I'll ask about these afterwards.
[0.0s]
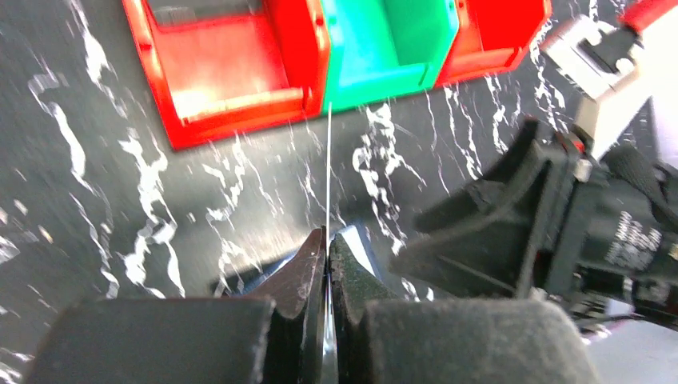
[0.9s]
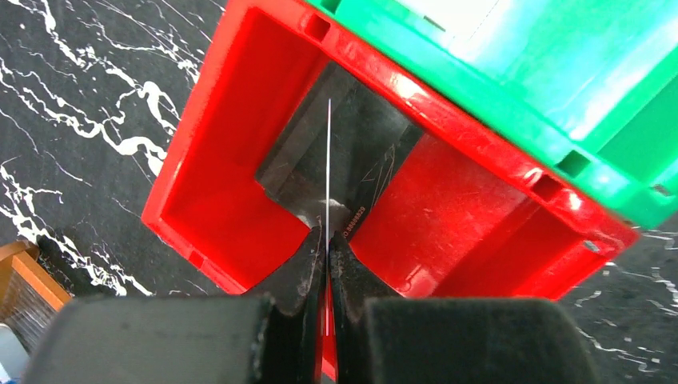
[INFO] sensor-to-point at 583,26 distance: 15cm
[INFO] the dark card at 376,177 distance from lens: 19cm
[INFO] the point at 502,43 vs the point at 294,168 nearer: the point at 502,43
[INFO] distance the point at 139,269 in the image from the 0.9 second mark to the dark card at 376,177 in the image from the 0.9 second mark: 22cm
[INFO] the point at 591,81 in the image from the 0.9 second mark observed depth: 16cm
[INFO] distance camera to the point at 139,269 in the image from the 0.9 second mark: 29cm
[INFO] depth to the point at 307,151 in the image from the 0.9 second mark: 20cm
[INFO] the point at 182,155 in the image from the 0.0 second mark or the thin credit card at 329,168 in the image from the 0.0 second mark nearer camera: the point at 182,155 in the image from the 0.0 second mark
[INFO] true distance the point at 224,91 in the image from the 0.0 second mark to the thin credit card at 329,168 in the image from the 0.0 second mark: 11cm
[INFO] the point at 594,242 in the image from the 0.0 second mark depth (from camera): 18cm
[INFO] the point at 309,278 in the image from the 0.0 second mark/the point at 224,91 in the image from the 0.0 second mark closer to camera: the point at 309,278 in the image from the 0.0 second mark
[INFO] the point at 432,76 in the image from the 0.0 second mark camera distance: 32cm
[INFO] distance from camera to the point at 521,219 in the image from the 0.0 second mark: 18cm
